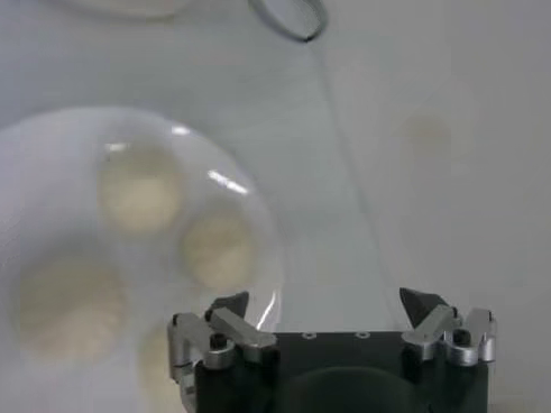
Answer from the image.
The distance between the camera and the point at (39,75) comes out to 37.6 centimeters.
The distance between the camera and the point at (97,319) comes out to 33.9 centimeters.
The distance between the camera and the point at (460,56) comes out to 42.4 centimeters.
